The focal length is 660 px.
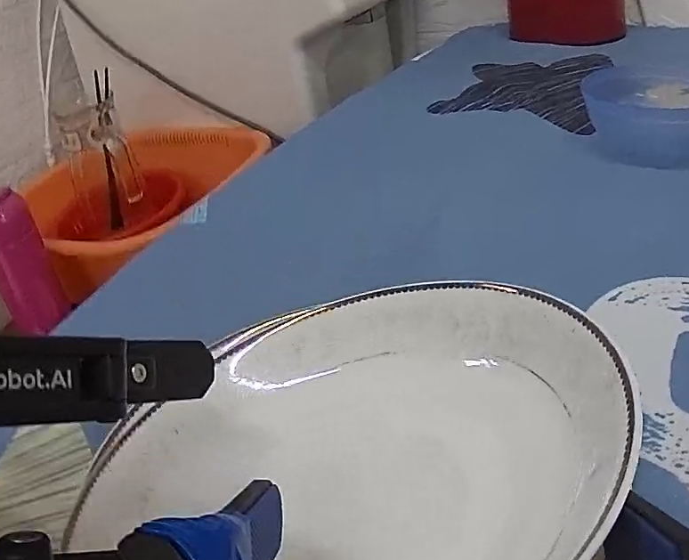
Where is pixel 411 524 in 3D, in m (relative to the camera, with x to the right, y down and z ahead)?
(0.014, 0.056, 0.145)

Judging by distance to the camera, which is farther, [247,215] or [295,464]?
[247,215]

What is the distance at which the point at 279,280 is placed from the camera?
351 mm

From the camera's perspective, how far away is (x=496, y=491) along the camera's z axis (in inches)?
5.54

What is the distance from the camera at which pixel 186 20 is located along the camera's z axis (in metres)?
0.76

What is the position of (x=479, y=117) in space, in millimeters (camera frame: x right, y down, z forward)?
(103, -129, 503)

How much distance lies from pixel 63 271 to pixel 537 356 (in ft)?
2.02

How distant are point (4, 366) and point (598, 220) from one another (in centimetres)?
30.1

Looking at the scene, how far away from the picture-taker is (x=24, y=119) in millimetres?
920

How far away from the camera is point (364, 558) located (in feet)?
0.46

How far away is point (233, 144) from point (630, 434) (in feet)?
2.43

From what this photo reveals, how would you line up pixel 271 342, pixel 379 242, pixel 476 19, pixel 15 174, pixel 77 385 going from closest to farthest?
pixel 77 385 → pixel 271 342 → pixel 379 242 → pixel 476 19 → pixel 15 174

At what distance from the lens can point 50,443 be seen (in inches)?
11.02

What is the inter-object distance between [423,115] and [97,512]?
0.44 meters

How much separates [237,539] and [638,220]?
0.971 ft

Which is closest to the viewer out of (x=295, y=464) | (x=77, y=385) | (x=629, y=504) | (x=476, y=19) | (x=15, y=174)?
(x=629, y=504)

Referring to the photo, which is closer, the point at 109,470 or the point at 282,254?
the point at 109,470

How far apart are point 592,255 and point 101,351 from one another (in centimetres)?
24.3

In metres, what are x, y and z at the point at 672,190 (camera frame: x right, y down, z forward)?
(0.189, -0.055, 0.351)

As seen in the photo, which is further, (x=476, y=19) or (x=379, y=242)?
(x=476, y=19)

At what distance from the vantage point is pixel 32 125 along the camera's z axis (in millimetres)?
934

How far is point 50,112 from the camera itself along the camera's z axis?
950 mm

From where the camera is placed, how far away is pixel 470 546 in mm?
133
